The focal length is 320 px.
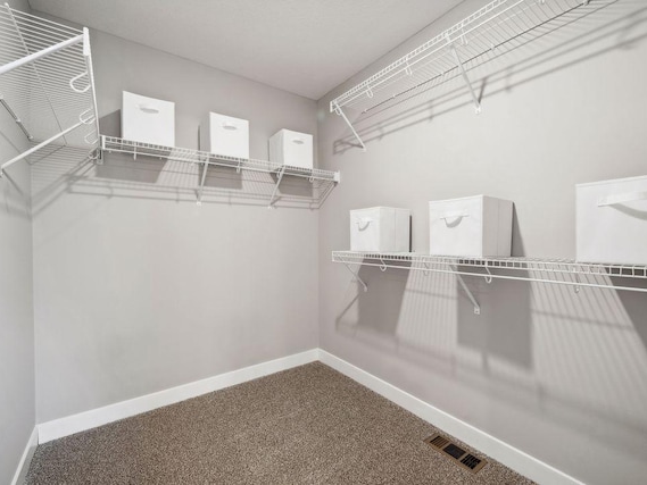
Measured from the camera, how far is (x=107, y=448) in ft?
5.67

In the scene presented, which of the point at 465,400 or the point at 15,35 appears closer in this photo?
the point at 15,35

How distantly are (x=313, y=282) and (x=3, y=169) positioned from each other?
2.08 m

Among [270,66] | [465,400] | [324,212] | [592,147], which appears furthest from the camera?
[324,212]

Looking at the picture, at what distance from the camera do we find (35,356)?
178 cm

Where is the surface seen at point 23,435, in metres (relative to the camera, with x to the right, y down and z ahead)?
(-1.42, 0.91, 1.53)

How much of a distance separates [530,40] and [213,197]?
2061mm

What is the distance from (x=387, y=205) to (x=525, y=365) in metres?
1.23

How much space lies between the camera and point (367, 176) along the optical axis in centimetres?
240

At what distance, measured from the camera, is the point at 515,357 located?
1.55 meters

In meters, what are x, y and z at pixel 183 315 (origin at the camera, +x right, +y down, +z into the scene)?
(-0.97, 0.51, 2.24)

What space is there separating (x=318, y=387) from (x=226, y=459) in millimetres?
871

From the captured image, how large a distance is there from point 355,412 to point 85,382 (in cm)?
164

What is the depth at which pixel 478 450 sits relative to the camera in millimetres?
1685

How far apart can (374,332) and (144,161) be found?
6.46ft

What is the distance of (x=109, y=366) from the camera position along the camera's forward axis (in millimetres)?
1986

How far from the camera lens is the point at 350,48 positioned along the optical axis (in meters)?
2.16

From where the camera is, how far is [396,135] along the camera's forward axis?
216 centimetres

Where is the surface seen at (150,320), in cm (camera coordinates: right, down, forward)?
(-114, 52, 213)

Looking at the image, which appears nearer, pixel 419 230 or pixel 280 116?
pixel 419 230

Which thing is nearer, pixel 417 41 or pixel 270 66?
pixel 417 41

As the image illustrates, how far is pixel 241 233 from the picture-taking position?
2.49 meters

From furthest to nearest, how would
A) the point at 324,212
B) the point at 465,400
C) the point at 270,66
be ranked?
the point at 324,212
the point at 270,66
the point at 465,400
